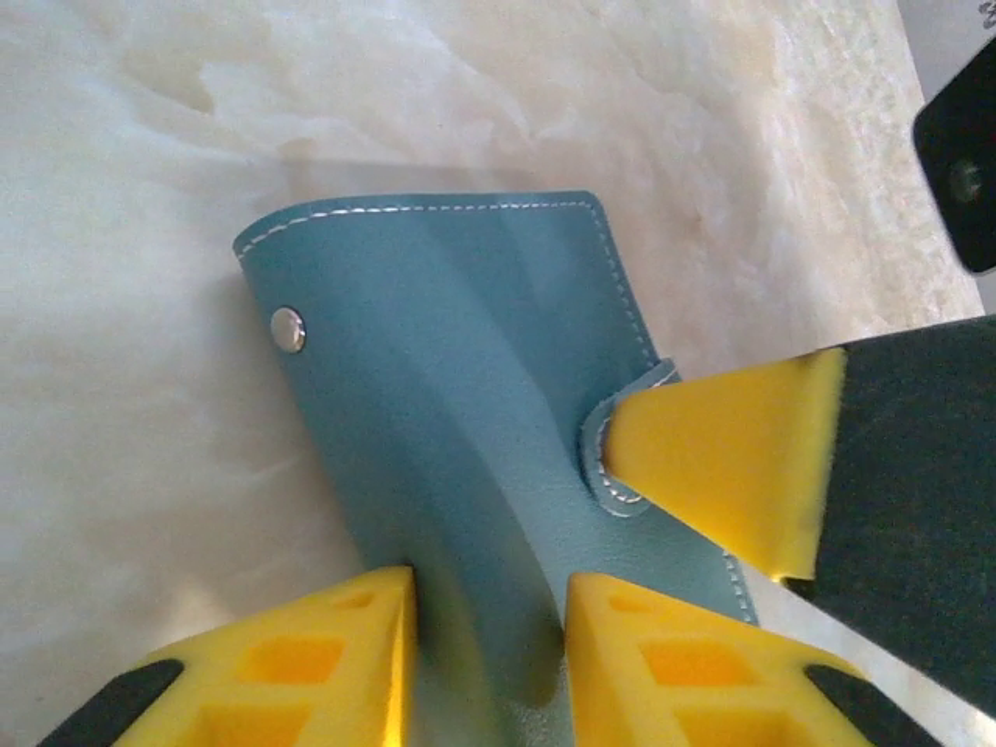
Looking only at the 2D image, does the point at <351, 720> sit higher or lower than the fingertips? Lower
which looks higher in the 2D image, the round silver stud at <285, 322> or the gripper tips The round silver stud at <285, 322>
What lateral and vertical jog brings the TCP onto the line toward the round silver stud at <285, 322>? Left 3.0 cm / up 4.0 cm
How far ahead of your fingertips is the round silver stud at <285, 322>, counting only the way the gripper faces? 1.3 cm
